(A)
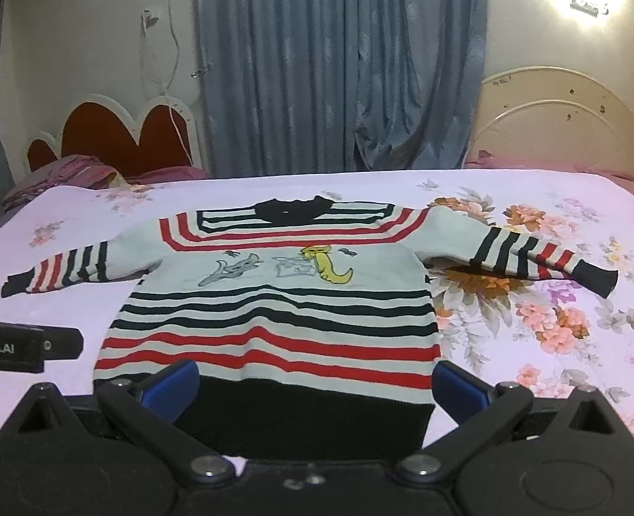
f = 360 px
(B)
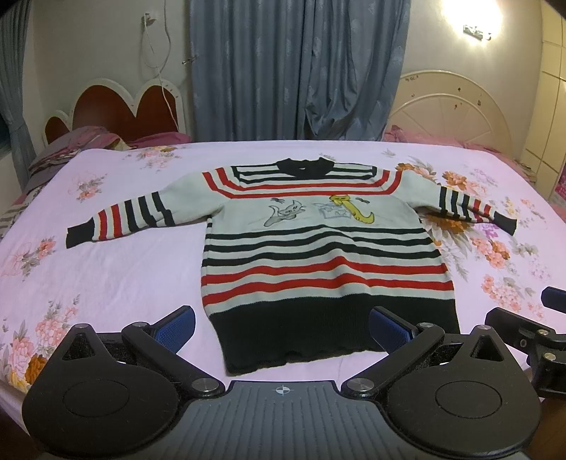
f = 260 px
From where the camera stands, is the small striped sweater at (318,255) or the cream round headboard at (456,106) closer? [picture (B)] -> the small striped sweater
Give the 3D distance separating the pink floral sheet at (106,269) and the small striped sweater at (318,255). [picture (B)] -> 0.36 m
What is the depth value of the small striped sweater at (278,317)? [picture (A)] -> 0.40 m
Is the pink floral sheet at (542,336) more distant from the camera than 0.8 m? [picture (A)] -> no
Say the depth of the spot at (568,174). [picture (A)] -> 0.77 m
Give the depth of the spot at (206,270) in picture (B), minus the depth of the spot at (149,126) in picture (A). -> -1.37 m
